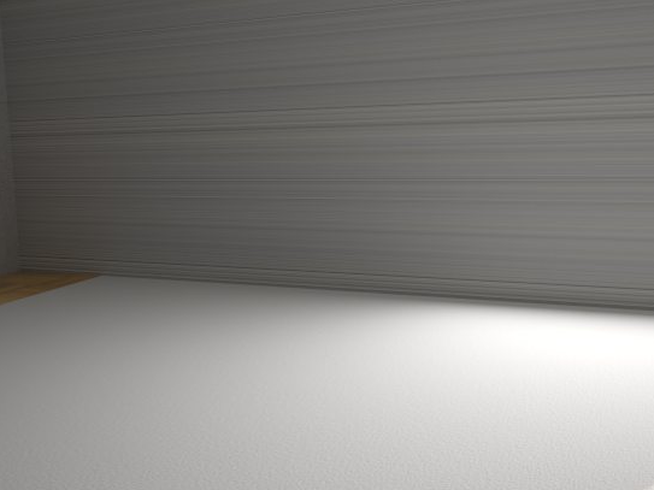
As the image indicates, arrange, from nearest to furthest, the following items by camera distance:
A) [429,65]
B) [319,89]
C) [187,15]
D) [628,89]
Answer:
[628,89] < [429,65] < [319,89] < [187,15]

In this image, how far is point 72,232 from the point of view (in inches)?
263

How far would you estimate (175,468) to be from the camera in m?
3.34

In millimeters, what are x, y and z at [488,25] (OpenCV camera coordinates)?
(765, -1033, 4945)

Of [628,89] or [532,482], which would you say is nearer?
[532,482]

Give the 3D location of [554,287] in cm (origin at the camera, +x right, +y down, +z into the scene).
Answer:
(106, 19, 502)

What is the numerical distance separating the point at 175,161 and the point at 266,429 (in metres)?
2.80

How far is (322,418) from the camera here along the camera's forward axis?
12.1 ft

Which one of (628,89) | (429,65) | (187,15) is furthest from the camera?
(187,15)

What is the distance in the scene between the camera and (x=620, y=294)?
485 cm

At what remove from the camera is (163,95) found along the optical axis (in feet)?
20.0

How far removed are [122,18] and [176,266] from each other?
1486mm

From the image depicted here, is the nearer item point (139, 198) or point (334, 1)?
point (334, 1)

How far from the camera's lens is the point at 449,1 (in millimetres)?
5027

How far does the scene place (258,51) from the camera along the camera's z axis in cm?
568

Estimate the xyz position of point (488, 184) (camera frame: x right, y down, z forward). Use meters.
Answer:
(0.77, -0.29, 5.10)

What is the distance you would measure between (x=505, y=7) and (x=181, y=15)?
6.46 feet

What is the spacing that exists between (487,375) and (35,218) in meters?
3.76

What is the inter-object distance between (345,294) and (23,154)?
8.21 feet

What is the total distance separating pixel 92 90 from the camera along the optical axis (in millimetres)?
6384

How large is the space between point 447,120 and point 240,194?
4.43 feet

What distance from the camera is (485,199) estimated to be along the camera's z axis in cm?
512

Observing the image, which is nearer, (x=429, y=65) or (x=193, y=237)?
(x=429, y=65)
